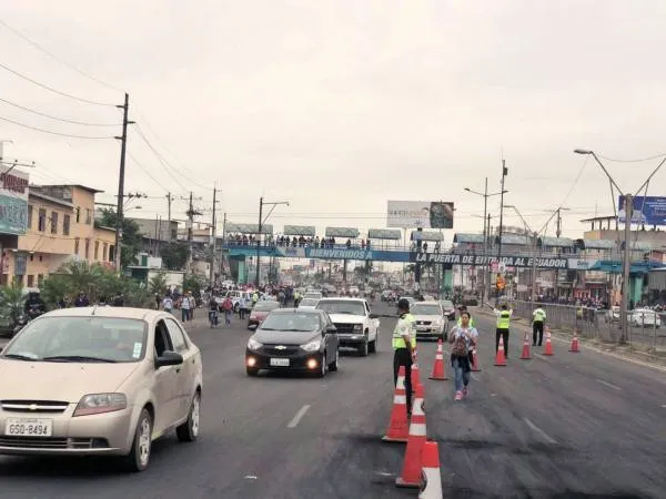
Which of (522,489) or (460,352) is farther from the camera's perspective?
(460,352)

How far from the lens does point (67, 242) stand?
188ft

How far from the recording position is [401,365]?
13.3m

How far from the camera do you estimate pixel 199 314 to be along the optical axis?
191ft

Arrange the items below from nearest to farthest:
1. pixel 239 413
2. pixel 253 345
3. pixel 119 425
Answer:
1. pixel 119 425
2. pixel 239 413
3. pixel 253 345

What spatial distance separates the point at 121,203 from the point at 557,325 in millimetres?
24649

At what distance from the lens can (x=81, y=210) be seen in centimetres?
6066

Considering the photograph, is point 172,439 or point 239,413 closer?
point 172,439

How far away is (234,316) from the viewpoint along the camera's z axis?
5741cm

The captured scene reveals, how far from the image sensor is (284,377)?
62.7 ft

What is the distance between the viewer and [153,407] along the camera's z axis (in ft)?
28.0

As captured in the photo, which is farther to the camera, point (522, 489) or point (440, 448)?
point (440, 448)

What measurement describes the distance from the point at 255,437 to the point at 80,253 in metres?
52.8

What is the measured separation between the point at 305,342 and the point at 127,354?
10177mm

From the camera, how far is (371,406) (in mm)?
14578

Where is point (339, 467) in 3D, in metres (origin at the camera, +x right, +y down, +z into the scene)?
(0.06, 2.26, 9.15)

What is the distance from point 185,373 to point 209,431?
66.0 inches

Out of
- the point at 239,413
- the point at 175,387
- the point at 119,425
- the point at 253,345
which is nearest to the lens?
the point at 119,425

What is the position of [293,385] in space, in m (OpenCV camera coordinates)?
(-0.78, 2.70, 17.56)

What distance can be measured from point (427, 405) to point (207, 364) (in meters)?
8.81

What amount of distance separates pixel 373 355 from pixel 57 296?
12.1 meters

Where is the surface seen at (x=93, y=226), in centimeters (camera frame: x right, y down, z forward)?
(-1727, -164, 6375)

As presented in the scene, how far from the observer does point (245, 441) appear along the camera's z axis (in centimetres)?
1062
